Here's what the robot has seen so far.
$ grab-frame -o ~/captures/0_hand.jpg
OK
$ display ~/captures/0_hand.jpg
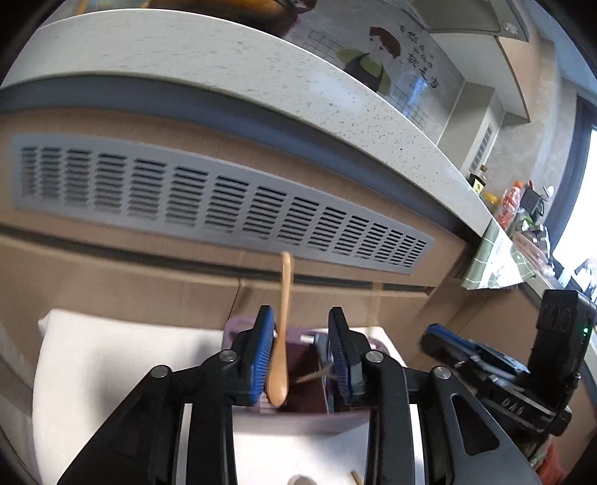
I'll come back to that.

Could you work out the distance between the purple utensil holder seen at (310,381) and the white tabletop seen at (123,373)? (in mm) 211 millimetres
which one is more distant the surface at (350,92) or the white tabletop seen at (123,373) The white tabletop seen at (123,373) is the more distant one.
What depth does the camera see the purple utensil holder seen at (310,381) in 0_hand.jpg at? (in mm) The depth is 204 millimetres.
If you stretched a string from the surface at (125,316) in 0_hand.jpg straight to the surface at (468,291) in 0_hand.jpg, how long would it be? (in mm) I'd say 897 millimetres.
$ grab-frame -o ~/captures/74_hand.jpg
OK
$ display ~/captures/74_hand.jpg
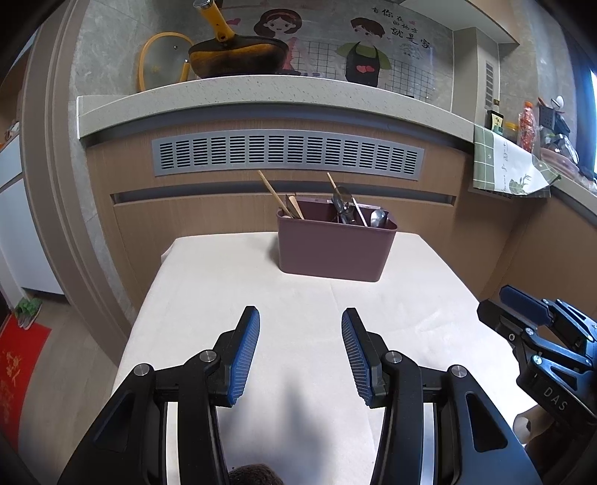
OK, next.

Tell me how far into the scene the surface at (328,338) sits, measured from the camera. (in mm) The camera is 280 millimetres from the surface at (328,338).
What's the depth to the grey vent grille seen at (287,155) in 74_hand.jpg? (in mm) About 419 millimetres.
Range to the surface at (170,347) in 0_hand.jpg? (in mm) The camera is 235 millimetres from the surface at (170,347) in 0_hand.jpg.
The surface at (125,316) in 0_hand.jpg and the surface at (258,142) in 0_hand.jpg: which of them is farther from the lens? The surface at (125,316) in 0_hand.jpg is further away.
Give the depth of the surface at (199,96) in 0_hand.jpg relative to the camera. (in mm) Estimated at 132 millimetres.
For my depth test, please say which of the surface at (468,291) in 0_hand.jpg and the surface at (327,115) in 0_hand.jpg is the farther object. The surface at (468,291) in 0_hand.jpg, by depth.
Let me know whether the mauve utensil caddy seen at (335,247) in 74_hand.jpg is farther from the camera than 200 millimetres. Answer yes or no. yes
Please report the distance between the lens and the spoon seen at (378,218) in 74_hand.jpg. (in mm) It's roughly 386 millimetres from the lens.
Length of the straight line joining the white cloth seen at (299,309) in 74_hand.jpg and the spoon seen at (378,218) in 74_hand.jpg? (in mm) Roughly 209 millimetres in a straight line.
